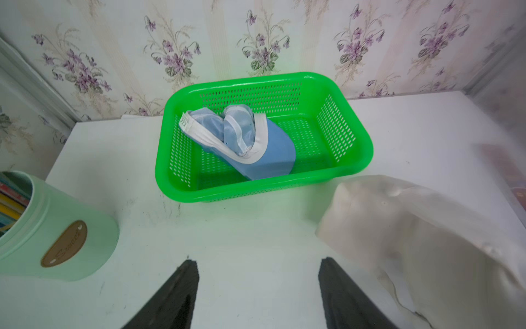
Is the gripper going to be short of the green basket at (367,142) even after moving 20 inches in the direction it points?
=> no
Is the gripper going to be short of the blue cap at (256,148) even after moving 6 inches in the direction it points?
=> yes
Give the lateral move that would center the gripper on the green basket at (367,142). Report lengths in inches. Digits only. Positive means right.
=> +7.5
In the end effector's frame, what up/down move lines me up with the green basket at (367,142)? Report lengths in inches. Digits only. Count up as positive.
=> -1.2
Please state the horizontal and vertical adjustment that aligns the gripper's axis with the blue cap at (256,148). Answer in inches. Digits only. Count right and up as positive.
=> [-0.3, -2.9]
